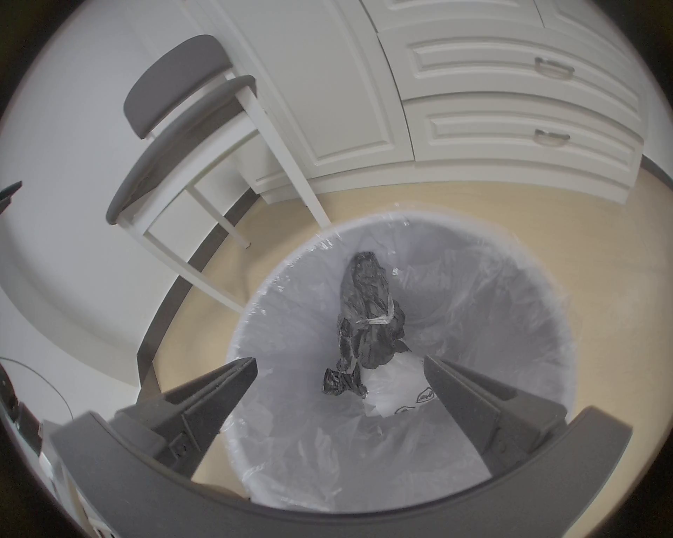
How far off is the spot at pixel [335, 218] from whoever took this picture? Use centimetres. About 60.5 centimeters from the camera.
Guess how far the spot at pixel [439, 304] is from the lens. Use centimetres. Estimated at 15.2 centimeters.
Could you figure out which of the spot at pixel [274, 264] and the spot at pixel [266, 173] is farther away? I'd go with the spot at pixel [266, 173].
Report the depth value at the spot at pixel [332, 271]. Use centimetres. The depth is 18.4 centimeters.
Under 7 centimeters from the camera, the spot at pixel [346, 255]? Reply YES or NO. NO
Under 8 centimeters from the camera, the spot at pixel [325, 298]? Reply YES or NO. NO
Kindly provide the distance between the spot at pixel [274, 264] and the spot at pixel [325, 298]. Use centimetres. I get 45.3 centimeters.
I'd like to know the distance between the spot at pixel [346, 255] and the spot at pixel [332, 271]. Use centimetres. Straight line: 2.2 centimeters.
